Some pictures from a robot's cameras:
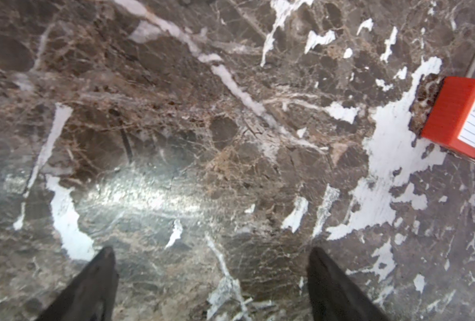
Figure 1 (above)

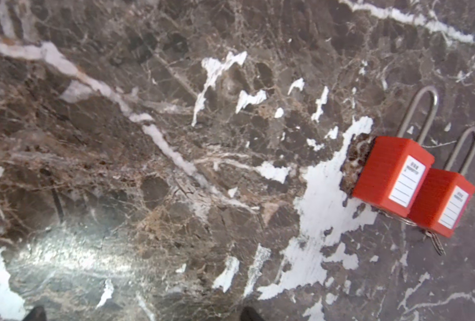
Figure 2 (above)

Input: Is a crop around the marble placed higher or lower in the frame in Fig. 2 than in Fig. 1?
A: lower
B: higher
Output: A
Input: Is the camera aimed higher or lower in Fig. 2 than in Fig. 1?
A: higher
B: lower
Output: A
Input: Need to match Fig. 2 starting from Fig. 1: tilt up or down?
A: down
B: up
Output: B
